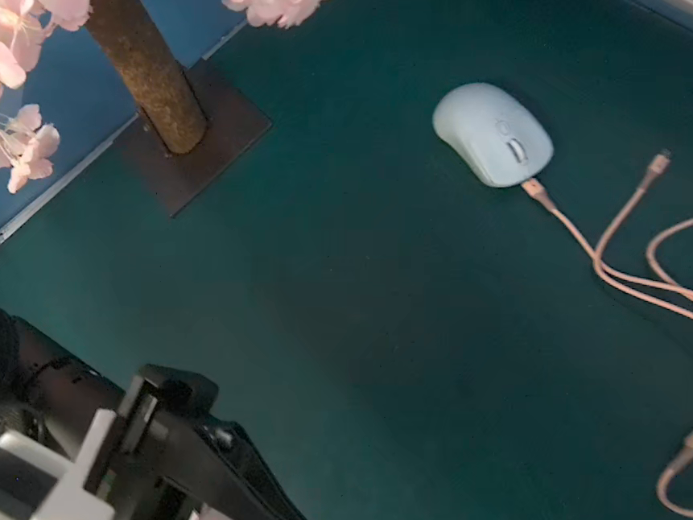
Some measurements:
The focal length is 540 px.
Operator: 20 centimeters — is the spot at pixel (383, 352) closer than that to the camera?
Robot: no
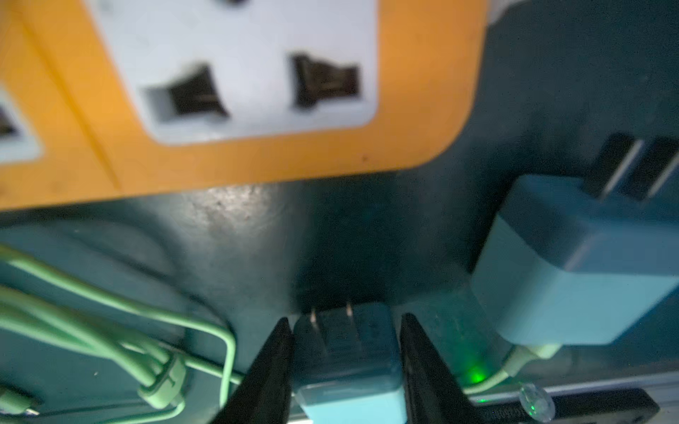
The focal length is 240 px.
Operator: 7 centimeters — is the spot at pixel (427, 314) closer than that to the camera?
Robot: no
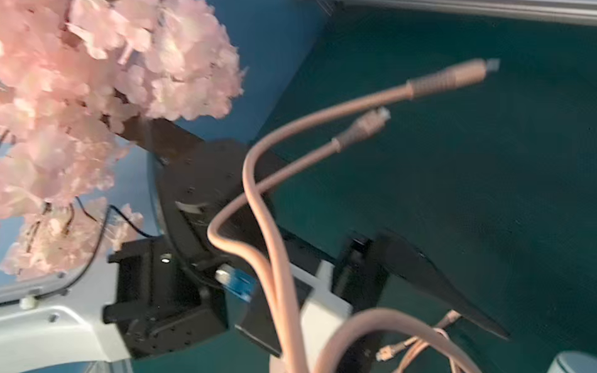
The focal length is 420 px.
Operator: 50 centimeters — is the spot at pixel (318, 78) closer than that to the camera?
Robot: no
